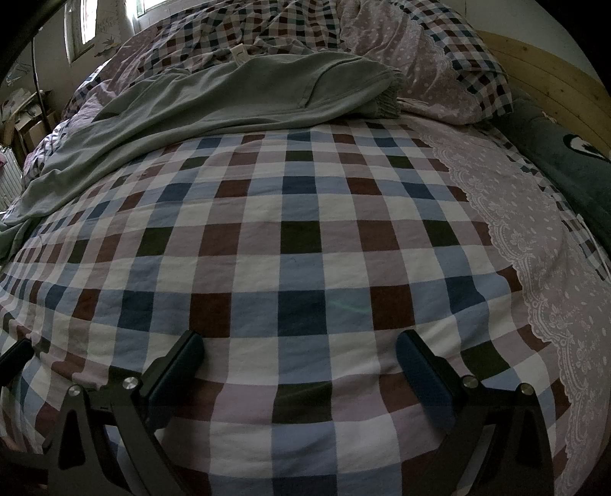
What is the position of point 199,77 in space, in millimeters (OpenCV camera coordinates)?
(-178, -328, 282)

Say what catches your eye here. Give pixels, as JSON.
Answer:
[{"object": "wooden headboard", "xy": [553, 84]}]

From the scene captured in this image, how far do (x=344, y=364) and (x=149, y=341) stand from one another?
0.338ft

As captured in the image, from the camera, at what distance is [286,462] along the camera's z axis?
6.8cm

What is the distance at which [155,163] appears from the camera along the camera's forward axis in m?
0.203

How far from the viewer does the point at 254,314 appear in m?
0.115

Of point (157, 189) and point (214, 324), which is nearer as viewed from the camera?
point (214, 324)

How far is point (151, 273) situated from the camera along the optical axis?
12.4cm

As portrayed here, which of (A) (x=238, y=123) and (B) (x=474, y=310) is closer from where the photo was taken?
(B) (x=474, y=310)

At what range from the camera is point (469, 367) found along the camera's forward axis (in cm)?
8.9

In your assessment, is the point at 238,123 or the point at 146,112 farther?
the point at 146,112

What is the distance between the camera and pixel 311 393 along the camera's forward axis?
0.302 feet

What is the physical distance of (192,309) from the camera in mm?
115

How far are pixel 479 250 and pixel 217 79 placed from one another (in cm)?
41.0

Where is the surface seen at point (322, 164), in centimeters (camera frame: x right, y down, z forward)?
(1.9, -8.8, 19.0)

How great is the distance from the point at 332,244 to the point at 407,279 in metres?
0.049

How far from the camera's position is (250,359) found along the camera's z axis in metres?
0.103

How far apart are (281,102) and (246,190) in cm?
18.9
